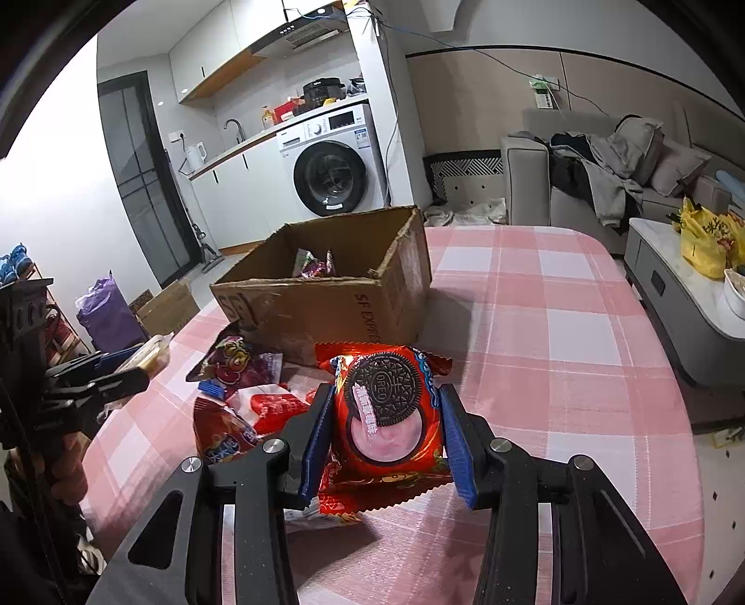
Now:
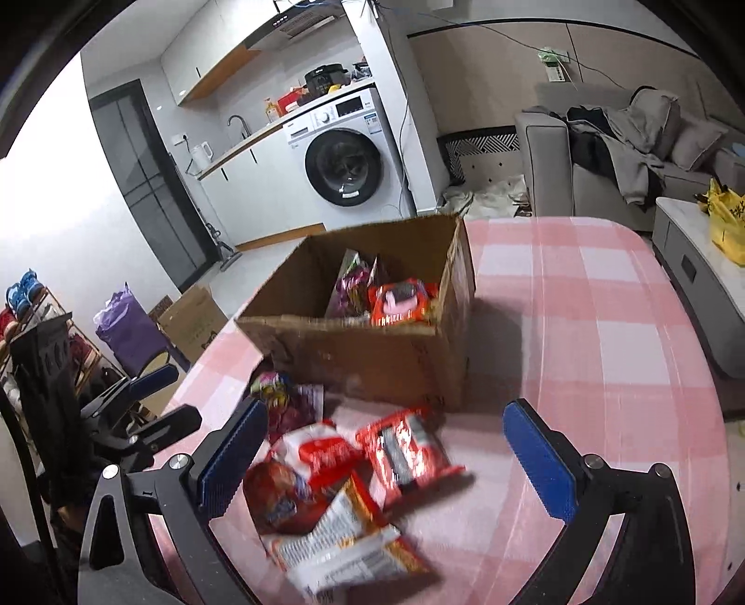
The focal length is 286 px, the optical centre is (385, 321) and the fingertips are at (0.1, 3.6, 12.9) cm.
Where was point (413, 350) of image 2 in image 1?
[357, 304]
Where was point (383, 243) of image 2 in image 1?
[349, 232]
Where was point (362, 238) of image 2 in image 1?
[330, 227]
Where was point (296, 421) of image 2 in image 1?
[254, 381]
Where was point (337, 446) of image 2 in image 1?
[286, 399]
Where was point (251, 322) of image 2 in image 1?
[223, 286]
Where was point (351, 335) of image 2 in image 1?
[305, 288]
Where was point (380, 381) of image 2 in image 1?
[330, 339]
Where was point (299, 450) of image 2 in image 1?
[251, 400]
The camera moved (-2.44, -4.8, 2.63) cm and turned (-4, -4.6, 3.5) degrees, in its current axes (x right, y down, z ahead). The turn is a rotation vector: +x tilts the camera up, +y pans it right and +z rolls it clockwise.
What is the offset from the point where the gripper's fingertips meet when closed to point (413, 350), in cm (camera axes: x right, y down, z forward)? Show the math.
Match in image 1: (357, 304)
Lens distortion: small
Without the rotation = (357, 304) rotated by (4, 4.6, -3.5) degrees = (378, 285)
Parallax in y = 285 - 350 = -65 px
Pixels from centre = 285 - 321 = -36 px
Depth = (focal length * move down - pixels from centre * move ahead) / parallax = (286 * (-4.8) - (-36) * 2.63) / (-65) = (-1372.8 - (-94.68)) / (-65) = -1278.12 / (-65) = 19.7 cm
Right of the camera = (x - centre x) * depth / focal length = (413 - 385) * 19.7 / 286 = 1.9 cm
Down from the camera = (y - centre y) * depth / focal length = (350 - 321) * 19.7 / 286 = 2.0 cm
From the fingertips = (right, down, depth) - fingertips = (1.9, 2.0, 19.7) - (0.1, 3.6, 12.9) = (1.8, -1.6, 6.8) cm
Between the fingers? no
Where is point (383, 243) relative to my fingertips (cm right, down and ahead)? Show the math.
Match in image 1: (349, 232)
Lens distortion: small
Without the rotation = (349, 232) rotated by (4, 4.6, -3.5) degrees = (365, 212)
Parallax in y = 212 - 243 = -31 px
Pixels from centre = 212 - 321 = -109 px
Depth = (focal length * move down - pixels from centre * move ahead) / parallax = (286 * (-4.8) - (-109) * 2.63) / (-31) = (-1372.8 - (-286.67)) / (-31) = -1086.13 / (-31) = 35.0 cm
Right of the camera: about -0.2 cm
Down from the camera: about -9.8 cm
From the fingertips = (right, down, depth) - fingertips = (-0.2, -9.8, 35.0) - (0.1, 3.6, 12.9) = (-0.3, -13.4, 22.1) cm
Between the fingers? no
